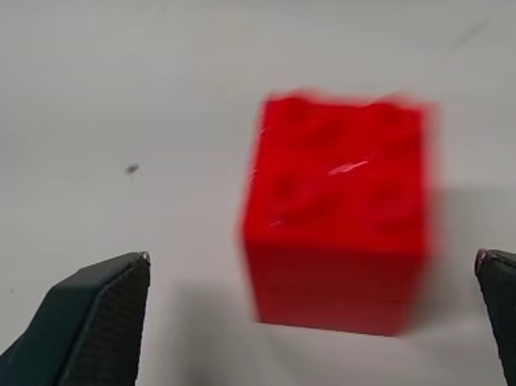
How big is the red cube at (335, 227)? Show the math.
Actual size: about 4.2 cm
Endpoints: (331, 328), (341, 99)
Size in the image = sqrt((341 - 331)^2 + (328 - 99)^2) = 229 px
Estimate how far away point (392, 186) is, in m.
0.084
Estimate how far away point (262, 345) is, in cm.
10.6
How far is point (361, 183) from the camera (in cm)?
8.6
